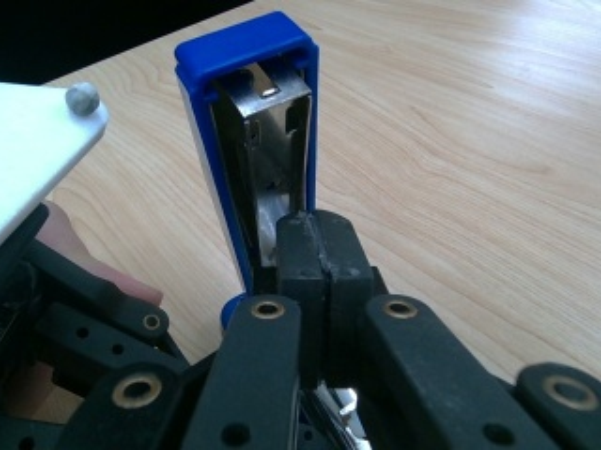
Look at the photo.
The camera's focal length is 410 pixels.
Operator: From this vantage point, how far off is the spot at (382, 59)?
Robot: 13.5 inches.
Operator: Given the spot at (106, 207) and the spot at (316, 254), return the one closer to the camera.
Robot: The spot at (316, 254).
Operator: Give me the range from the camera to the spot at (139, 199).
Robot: 9.7 inches.
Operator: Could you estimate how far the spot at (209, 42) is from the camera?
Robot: 3.3 inches.
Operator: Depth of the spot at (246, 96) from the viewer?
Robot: 3.2 inches.
